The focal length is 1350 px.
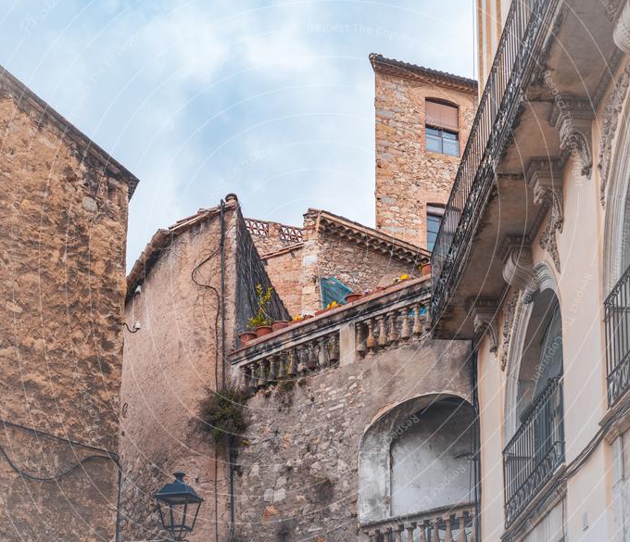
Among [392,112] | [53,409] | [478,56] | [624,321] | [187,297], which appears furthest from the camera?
[392,112]

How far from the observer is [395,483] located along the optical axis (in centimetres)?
1765

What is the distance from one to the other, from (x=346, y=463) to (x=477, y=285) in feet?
15.6

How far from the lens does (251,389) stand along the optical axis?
65.3 feet

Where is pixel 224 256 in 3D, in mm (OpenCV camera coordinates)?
(-1450, -238, 21653)

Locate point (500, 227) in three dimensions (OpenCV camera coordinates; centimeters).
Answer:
(176, -41, 1281)

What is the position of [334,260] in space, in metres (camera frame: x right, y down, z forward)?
(0.41, -0.21, 27.82)

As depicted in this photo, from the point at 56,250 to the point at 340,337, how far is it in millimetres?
6728

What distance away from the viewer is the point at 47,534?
38.1 ft

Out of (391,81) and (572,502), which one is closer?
(572,502)

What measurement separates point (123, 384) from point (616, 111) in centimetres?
1410

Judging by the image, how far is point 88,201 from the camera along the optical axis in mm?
13363

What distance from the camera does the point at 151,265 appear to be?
23332 millimetres

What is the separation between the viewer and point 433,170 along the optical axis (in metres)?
34.2

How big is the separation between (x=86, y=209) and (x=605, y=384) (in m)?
5.73

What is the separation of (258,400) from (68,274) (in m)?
7.23

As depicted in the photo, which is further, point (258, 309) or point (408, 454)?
point (258, 309)

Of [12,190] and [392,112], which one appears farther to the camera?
[392,112]

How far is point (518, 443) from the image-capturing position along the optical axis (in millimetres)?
12862

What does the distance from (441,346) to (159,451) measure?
17.4ft

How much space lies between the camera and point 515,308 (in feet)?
44.2

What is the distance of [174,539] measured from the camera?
41.7ft

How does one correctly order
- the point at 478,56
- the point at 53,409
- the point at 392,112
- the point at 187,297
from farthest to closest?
the point at 392,112
the point at 187,297
the point at 478,56
the point at 53,409
